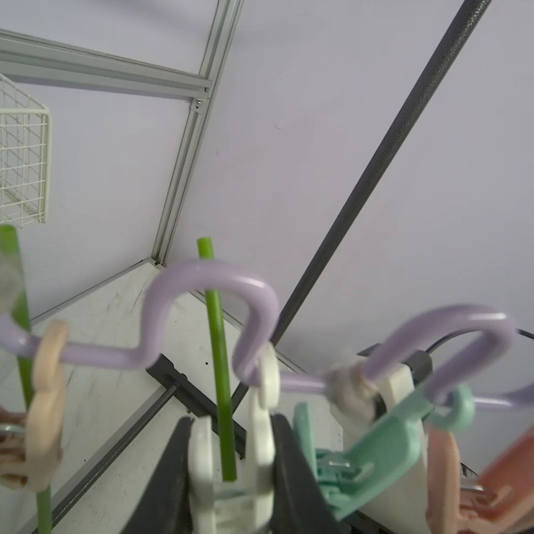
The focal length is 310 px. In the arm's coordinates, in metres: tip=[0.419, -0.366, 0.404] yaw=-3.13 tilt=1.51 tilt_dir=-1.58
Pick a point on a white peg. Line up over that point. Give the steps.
White peg: at (260, 407)
Where the gripper would land: (234, 433)
Gap right in the image ≈ 0.002 m
Gap up in the image ≈ -0.001 m
Image right, in the arm's axes = (cos(yaw), sin(yaw)) = (cos(-3.13), sin(-3.13)) = (-1.000, -0.012)
Image up, in the arm's axes = (-sin(yaw), cos(yaw)) = (0.012, -1.000)
Move = gap right × image right + gap up × image up = 0.002 × (-1.000, -0.012) + (-0.001) × (0.012, -1.000) = (-0.002, 0.001) m
New position = tip + move = (0.419, -0.366) + (-0.002, 0.001) = (0.417, -0.365) m
Length of the move = √((-0.002)² + 0.001²) = 0.002 m
Lined up before moving (within 0.02 m)? 0.002 < 0.02, so yes
